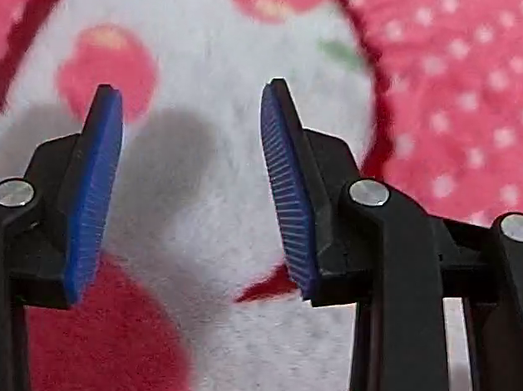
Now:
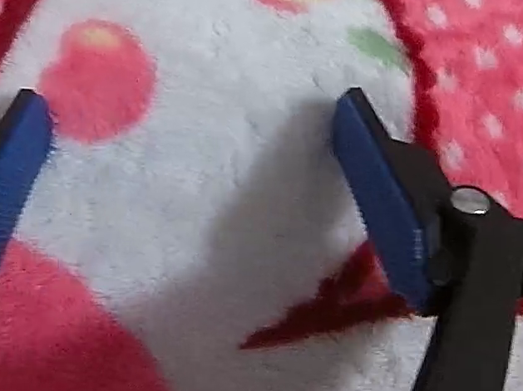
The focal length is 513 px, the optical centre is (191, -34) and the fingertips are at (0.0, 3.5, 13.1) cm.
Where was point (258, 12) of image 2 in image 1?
[243, 23]
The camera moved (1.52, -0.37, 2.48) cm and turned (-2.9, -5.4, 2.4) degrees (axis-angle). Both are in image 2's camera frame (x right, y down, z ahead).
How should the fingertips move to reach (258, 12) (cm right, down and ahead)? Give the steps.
In image 1: (243, 23)
Lens distortion: small
Corrected for the turn = (243, 23) rotated by (2.9, 5.4, -2.4) degrees = (294, -6)
Parallax in x = 294 − 258 = 36 px
Pixels from centre = 294 − 191 = 103 px
Depth = (focal length × move right − pixels from centre × move ahead) ÷ parallax = (513 × 1.52 − 103 × 2.48) ÷ 36 = (779.76 − 255.44) ÷ 36 = 524.32 ÷ 36 = 14.6 cm
Right of the camera = (x − centre x) × depth ÷ focal length = (258 − 191) × 14.6 ÷ 513 = 1.9 cm
Down from the camera = (y − centre y) × depth ÷ focal length = (12 − (-34)) × 14.6 ÷ 513 = 1.3 cm
From the fingertips = (right, down, depth) − fingertips = (1.9, 1.3, 14.6) − (0.0, 3.5, 13.1) = (1.9, -2.2, 1.5) cm
If I closed now, would that point be between the fingertips? no
